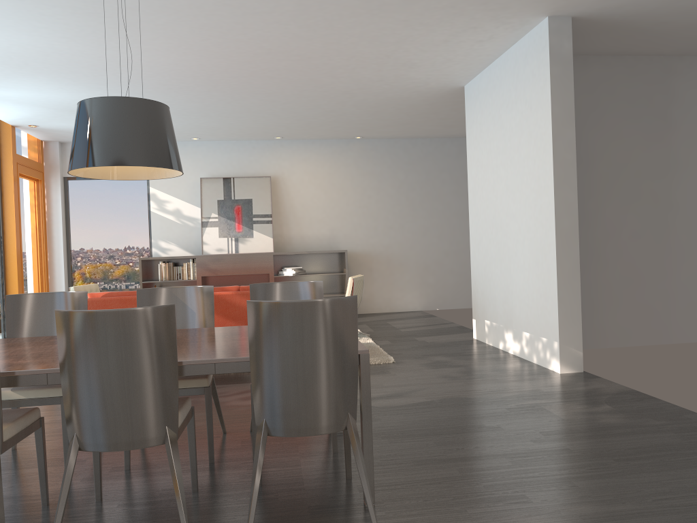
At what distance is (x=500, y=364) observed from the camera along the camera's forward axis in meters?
5.83

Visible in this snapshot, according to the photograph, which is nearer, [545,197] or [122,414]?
[122,414]

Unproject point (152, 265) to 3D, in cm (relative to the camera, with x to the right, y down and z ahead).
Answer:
(-333, 16, 1024)

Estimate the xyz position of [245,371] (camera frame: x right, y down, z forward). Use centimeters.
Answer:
(-45, 51, 266)

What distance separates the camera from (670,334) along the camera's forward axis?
6.61 m

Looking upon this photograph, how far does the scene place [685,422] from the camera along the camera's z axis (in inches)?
149

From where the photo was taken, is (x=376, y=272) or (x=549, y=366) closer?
(x=549, y=366)

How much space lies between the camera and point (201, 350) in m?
2.87

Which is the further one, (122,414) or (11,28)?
(11,28)

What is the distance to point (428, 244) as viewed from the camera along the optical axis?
11057 mm

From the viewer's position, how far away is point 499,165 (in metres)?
6.50

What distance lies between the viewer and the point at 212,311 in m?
3.83

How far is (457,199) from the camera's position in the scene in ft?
36.5

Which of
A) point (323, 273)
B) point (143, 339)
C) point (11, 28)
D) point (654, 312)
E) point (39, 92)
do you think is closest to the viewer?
point (143, 339)

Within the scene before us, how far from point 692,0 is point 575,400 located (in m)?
3.49

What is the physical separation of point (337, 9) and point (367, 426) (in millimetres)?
3599

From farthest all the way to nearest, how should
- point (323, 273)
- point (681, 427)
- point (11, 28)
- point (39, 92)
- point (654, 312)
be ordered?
point (323, 273) > point (39, 92) > point (654, 312) > point (11, 28) > point (681, 427)

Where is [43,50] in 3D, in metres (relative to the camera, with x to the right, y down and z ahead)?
(-2.86, -1.94, 5.67)

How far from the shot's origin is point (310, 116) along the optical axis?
8.91 metres

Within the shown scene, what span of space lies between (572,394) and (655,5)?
337cm

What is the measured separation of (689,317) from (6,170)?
30.0 ft

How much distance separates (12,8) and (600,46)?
17.7 ft

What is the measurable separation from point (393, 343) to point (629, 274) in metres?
2.77
